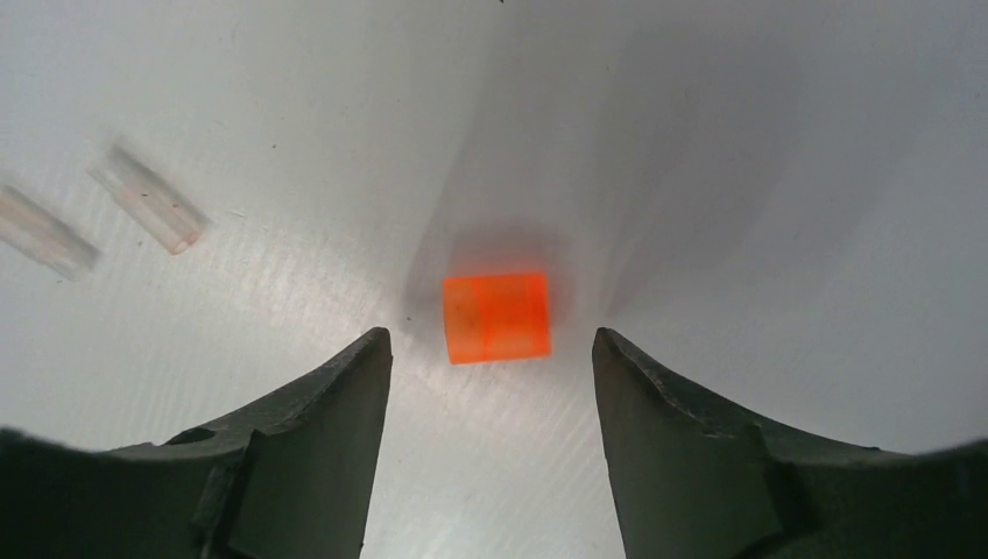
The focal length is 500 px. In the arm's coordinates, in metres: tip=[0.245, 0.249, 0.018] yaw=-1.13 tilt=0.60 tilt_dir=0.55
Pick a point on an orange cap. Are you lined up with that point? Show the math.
Orange cap: at (495, 305)
Where the gripper would land, going straight down: (492, 336)
Gap right in the picture ~ 0.001 m
Gap up in the picture ~ 0.011 m
Picture right, in the arm's axes = (cos(yaw), sin(yaw)) = (cos(-1.13), sin(-1.13)) = (0.427, -0.904)
Picture up, in the arm's axes = (-sin(yaw), cos(yaw)) = (0.904, 0.427)
Move = gap right * picture right + gap up * picture up = 0.001 * (0.427, -0.904) + 0.011 * (0.904, 0.427) = (0.010, 0.004) m
Goal = tip + move = (0.245, 0.249) + (0.010, 0.004) = (0.255, 0.253) m
Length of the move = sqrt(0.010**2 + 0.004**2) = 0.011 m
Lined up (within 0.02 m)? 0.011 < 0.02, so yes
